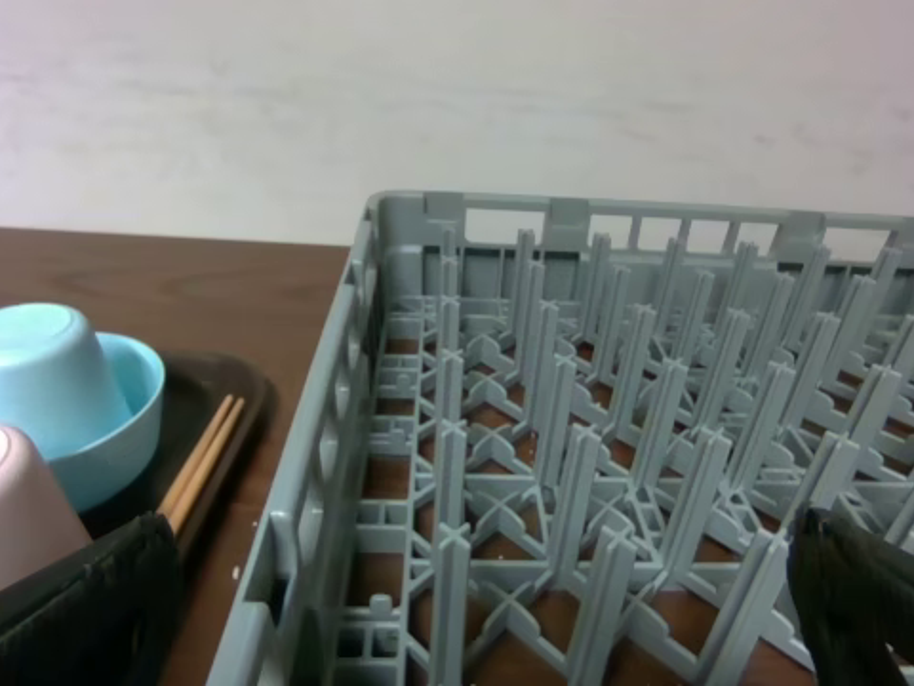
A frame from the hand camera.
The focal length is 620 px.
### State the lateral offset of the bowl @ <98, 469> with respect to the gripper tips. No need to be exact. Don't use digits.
Left by seven inches

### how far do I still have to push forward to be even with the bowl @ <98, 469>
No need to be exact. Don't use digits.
Six inches

